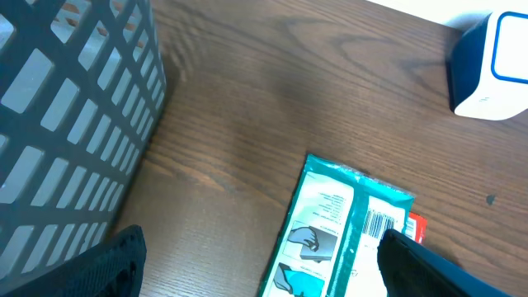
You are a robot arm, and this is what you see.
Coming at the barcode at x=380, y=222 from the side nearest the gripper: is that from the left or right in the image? Left.
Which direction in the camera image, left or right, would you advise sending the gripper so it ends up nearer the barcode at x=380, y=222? Right.
